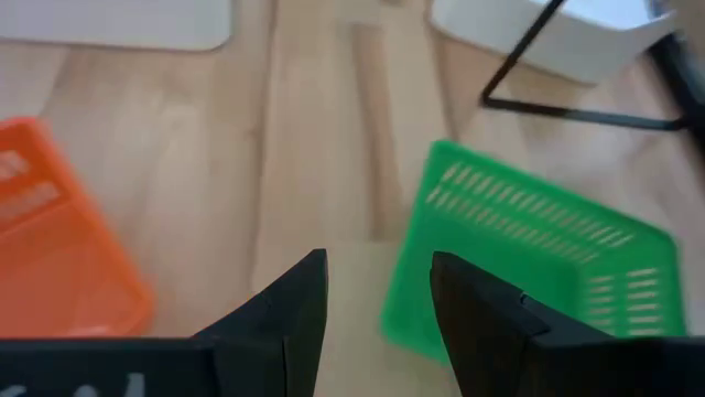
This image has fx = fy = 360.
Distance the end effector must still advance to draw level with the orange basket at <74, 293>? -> 58 mm
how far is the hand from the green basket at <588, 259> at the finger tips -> 191 mm
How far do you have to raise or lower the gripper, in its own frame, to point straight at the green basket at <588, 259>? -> down: 62 mm
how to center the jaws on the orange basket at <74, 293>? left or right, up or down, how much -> left: 153 mm, down: 53 mm
